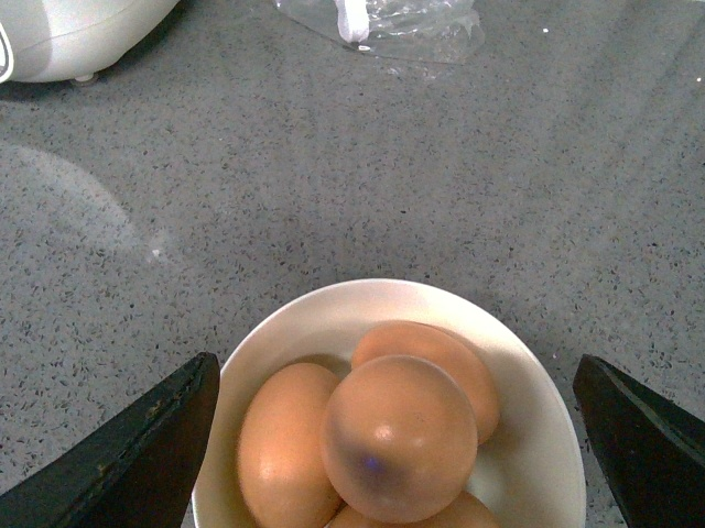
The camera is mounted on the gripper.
how far to the egg seen at (x=400, y=429) from gripper tips in each direction
[centimeters] Return JSON. Positive means left and up and forward.
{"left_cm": -0.3, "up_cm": -1.3, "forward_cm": -0.6}
Tell me the horizontal and vertical moves to align the end effector with the bowl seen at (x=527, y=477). [centimeters] Return JSON. Use signs: + is left and up.
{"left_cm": -5.1, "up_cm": -6.5}
how far till the fingertips are even with the bowl
[centimeters] Return JSON.
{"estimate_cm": 1.7}
